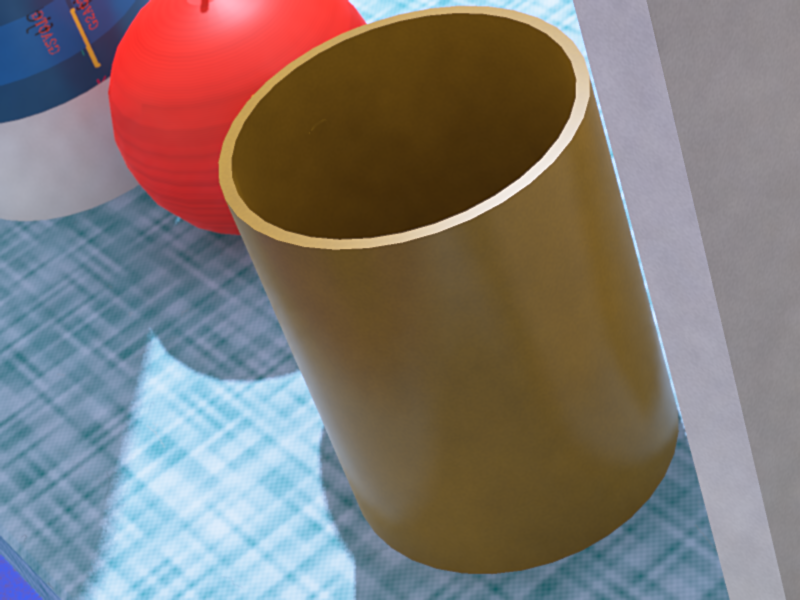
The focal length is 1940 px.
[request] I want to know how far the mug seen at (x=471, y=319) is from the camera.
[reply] Approx. 0.414 meters
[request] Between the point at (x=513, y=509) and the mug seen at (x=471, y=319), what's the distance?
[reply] Approx. 0.060 meters
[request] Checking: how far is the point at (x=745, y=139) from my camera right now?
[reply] Approx. 0.345 meters
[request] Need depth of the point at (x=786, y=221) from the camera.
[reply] Approx. 0.364 meters
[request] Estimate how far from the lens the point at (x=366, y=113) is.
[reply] Approx. 0.475 meters
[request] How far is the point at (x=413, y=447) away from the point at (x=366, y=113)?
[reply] Approx. 0.087 meters
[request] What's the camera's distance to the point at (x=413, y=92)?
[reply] Approx. 0.474 meters
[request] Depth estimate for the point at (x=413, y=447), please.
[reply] Approx. 0.442 meters
